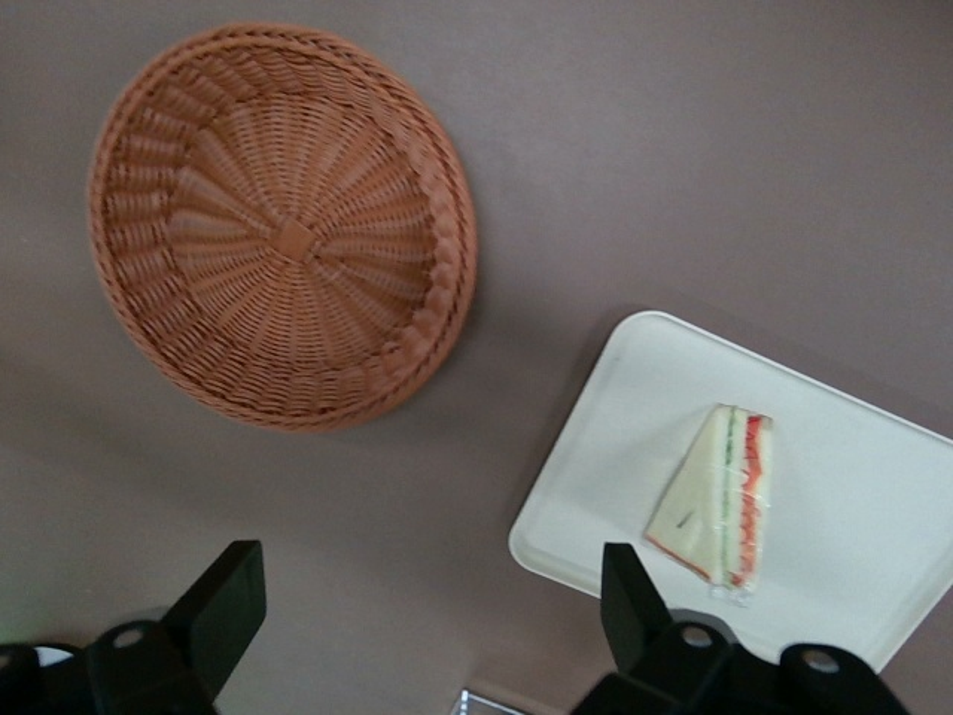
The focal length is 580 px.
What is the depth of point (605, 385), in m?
0.49
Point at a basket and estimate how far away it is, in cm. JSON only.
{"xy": [283, 207], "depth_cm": 45.5}
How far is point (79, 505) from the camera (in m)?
0.57
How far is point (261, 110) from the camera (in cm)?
43.5
